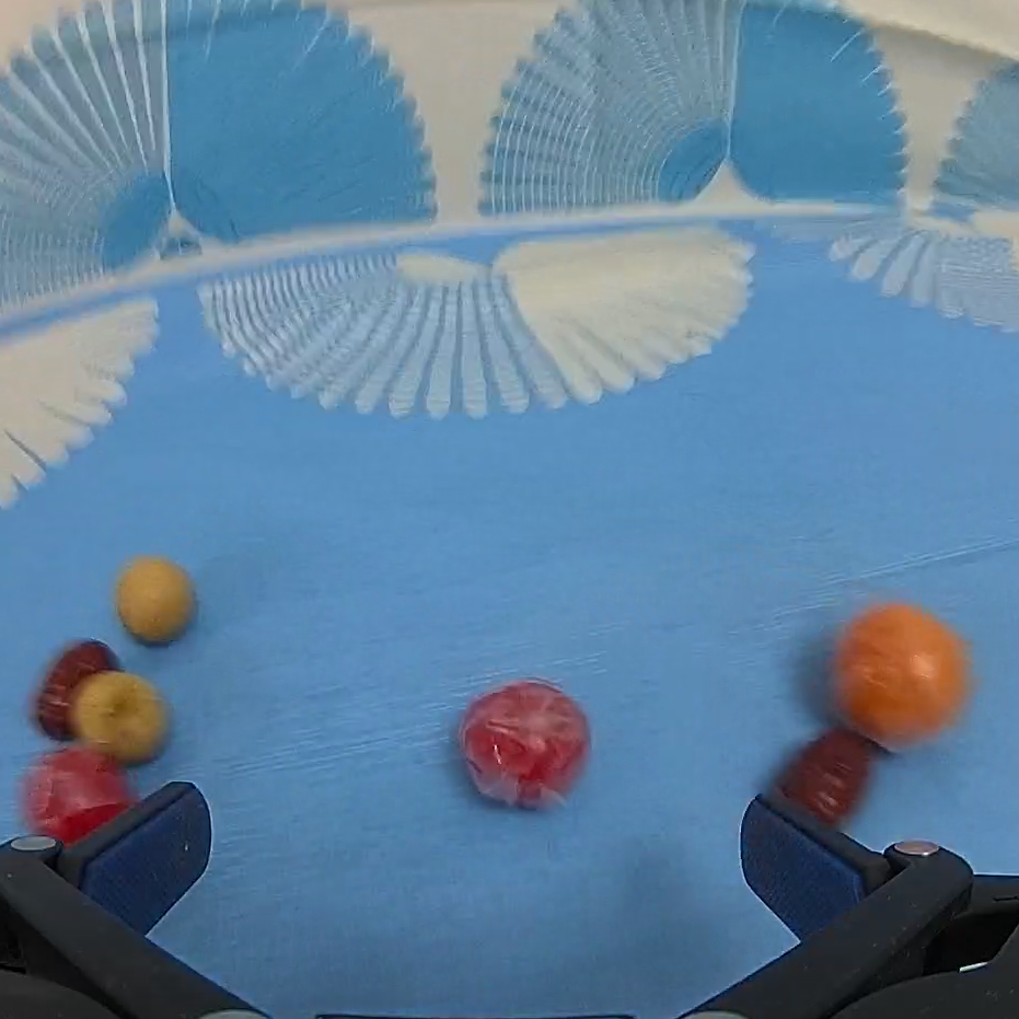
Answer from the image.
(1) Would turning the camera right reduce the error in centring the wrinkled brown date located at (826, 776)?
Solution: Yes
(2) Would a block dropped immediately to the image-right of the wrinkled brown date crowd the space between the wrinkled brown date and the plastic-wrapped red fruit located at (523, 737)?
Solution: No
